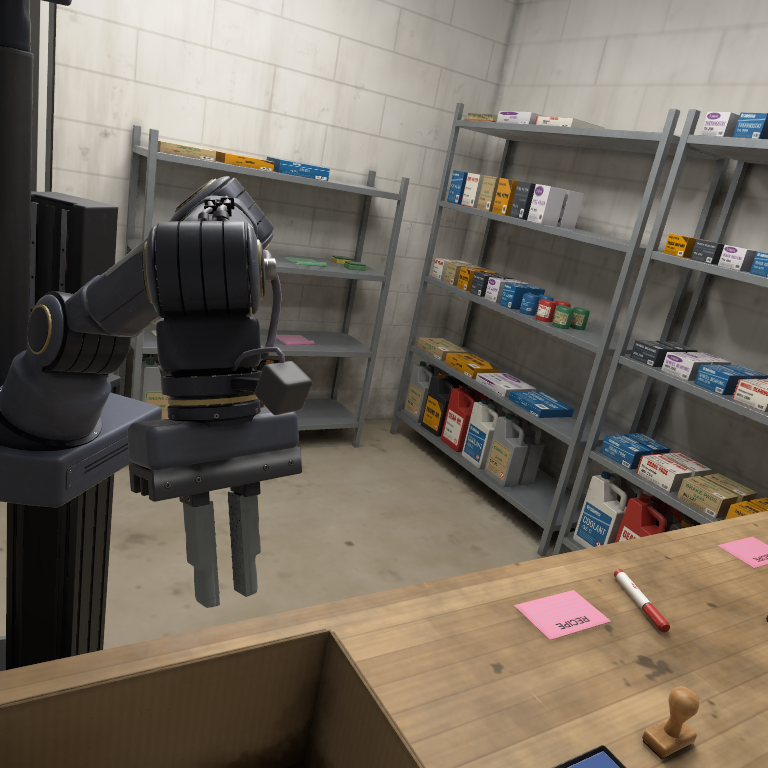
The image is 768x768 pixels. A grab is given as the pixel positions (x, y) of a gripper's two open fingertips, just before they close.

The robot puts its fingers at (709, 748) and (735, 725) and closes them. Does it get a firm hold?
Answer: No

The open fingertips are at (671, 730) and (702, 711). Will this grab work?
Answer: Yes

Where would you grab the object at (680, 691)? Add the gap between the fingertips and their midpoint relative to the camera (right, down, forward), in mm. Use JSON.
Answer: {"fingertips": [[662, 696], [700, 730]], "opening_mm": 51, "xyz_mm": [338, 376, 745]}

